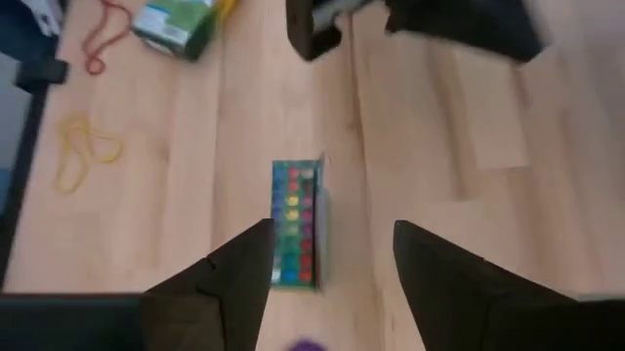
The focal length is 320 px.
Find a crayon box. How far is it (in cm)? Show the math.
Location: (296, 223)
Edge pixels: (299, 160), (299, 290)
Size in the image = 290 − 160 = 130 px
Actual size ≈ 7.0 cm
Distance from the camera = focal length × actual size / size in the image = 320 × 7.0 / 130 = 17.2 cm
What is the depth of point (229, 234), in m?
0.28
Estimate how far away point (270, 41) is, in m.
0.33
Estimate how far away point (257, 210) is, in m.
0.28
